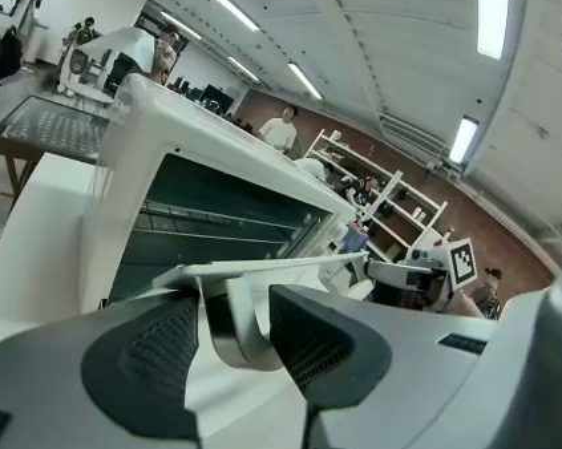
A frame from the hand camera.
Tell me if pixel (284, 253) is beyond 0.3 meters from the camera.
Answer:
yes
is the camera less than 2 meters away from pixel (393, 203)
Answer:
no
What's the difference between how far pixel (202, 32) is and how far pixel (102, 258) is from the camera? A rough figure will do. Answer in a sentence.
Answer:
Relative to pixel (102, 258), pixel (202, 32) is further back by 3.2 meters.
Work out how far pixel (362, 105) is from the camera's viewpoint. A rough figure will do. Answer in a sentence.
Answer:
In camera coordinates, pixel (362, 105) has a depth of 3.6 meters.
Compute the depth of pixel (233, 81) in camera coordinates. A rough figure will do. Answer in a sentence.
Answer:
The camera is separated from pixel (233, 81) by 4.1 meters.
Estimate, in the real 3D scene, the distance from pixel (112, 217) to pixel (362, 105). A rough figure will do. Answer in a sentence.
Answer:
distance from pixel (112, 217) to pixel (362, 105) is roughly 4.6 meters
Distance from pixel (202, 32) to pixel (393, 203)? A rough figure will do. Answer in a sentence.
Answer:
The distance of pixel (393, 203) from pixel (202, 32) is about 5.8 meters.
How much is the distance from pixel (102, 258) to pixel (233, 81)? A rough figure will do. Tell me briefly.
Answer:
Straight-line distance, pixel (102, 258) to pixel (233, 81): 5.5 meters.
